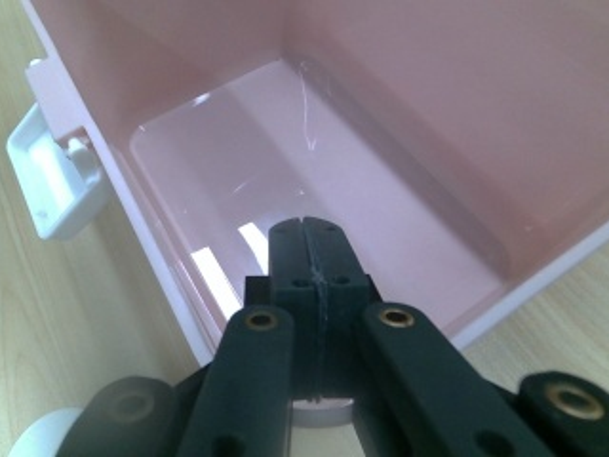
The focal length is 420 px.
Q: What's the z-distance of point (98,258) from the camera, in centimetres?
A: Approximately 22.3 cm.
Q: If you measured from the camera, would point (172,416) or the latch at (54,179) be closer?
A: The closer one is point (172,416).
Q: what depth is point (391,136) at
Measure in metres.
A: Approximately 0.257 m.
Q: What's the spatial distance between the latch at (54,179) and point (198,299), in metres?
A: Straight line: 0.102 m.
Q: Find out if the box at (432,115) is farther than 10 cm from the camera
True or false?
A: True.
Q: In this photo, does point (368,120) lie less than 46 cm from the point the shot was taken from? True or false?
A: True.
